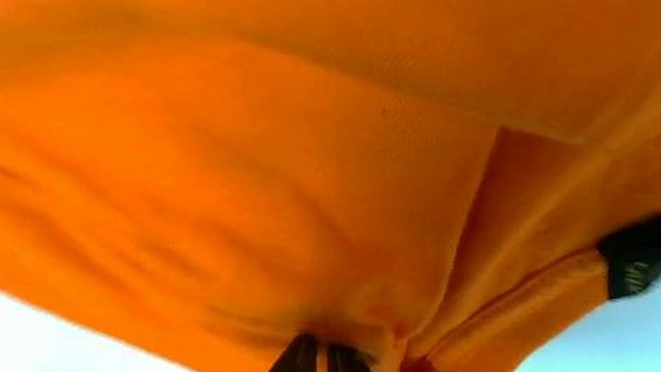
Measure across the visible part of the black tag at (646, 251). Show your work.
Real size: about 1.2 cm
Edges: (635, 223), (657, 278)
Size in the image = sqrt((657 - 635)^2 + (278 - 223)^2) = 59 px
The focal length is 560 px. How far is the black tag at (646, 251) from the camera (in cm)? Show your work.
Distance = focal length * real size / size in the image = 560 * 1.2 / 59 = 11.4 cm
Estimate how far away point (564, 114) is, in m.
0.089
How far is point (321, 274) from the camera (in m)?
0.125
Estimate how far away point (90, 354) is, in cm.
19.9
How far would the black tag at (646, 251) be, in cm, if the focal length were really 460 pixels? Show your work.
Distance = focal length * real size / size in the image = 460 * 1.2 / 59 = 9.4 cm
